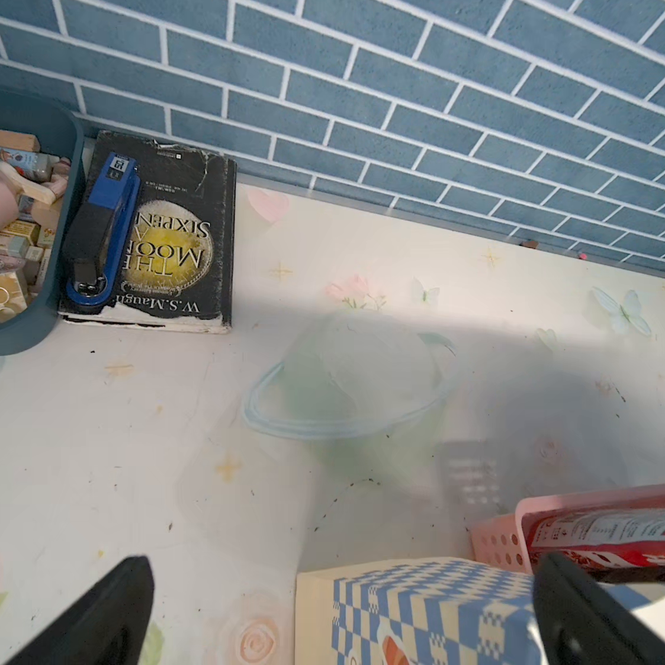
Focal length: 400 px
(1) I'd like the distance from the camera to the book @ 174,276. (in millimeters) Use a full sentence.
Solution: Relative to the camera, the book @ 174,276 sits at a depth of 404 mm.
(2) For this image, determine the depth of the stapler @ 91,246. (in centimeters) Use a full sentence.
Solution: Looking through the camera, the stapler @ 91,246 is about 33.4 cm away.
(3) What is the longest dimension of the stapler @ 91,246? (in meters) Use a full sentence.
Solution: The estimated length of the stapler @ 91,246 is 0.152 m.
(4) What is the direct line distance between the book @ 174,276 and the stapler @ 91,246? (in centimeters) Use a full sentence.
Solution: The distance separating the book @ 174,276 and the stapler @ 91,246 is roughly 8.2 cm.
